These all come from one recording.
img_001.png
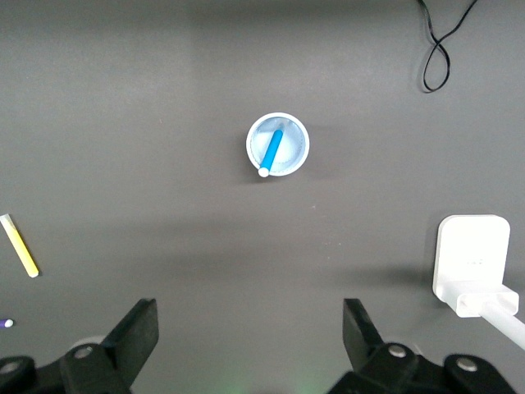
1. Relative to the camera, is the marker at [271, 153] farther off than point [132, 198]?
no
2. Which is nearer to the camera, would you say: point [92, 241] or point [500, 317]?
point [500, 317]
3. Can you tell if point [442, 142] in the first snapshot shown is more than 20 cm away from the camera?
yes
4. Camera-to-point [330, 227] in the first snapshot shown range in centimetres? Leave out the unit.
58.3
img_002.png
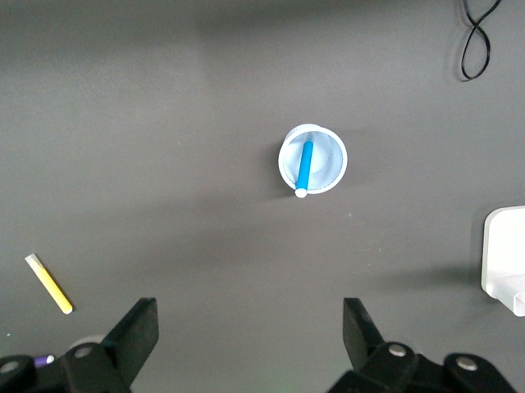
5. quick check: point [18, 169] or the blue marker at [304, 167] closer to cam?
blue marker at [304, 167]
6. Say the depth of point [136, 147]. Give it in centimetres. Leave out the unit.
52.4
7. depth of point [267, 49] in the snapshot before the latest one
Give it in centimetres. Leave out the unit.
51.8
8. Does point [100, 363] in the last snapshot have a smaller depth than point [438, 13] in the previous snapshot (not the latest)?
yes
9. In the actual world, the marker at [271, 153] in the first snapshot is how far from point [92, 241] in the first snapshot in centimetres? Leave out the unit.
40.1
